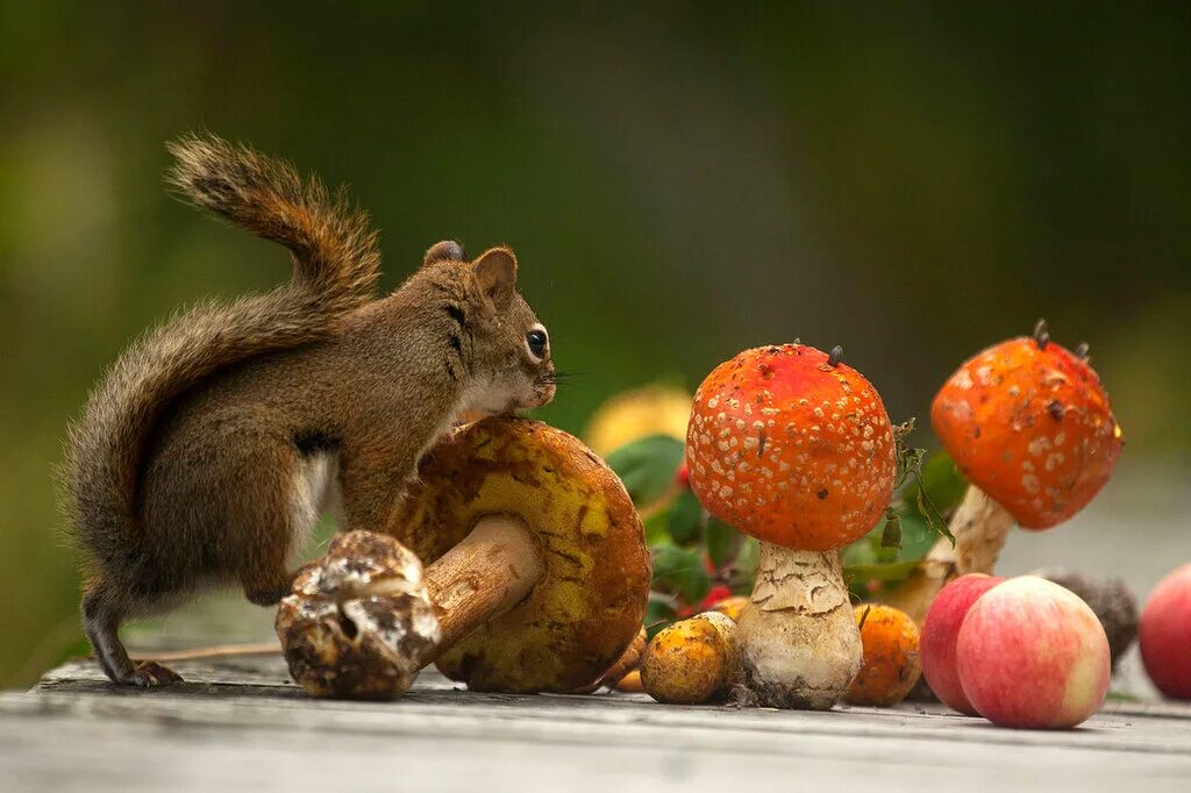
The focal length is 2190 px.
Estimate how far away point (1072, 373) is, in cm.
74.8
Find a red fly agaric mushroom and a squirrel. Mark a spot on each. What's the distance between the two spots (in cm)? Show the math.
Red fly agaric mushroom: at (798, 507), depth ≈ 68.3 cm
Squirrel: at (282, 402), depth ≈ 68.6 cm
Gap across the image ≈ 16.5 cm
Depth gap = 68.6 - 68.3 = 0.3 cm
Distance = sqrt(gap across the image^2 + depth gap^2) = sqrt(16.5^2 + 0.3^2) = 16.5 cm
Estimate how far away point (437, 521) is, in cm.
73.7
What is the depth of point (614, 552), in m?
0.701
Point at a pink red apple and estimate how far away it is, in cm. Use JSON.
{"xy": [1033, 655], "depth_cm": 65.4}
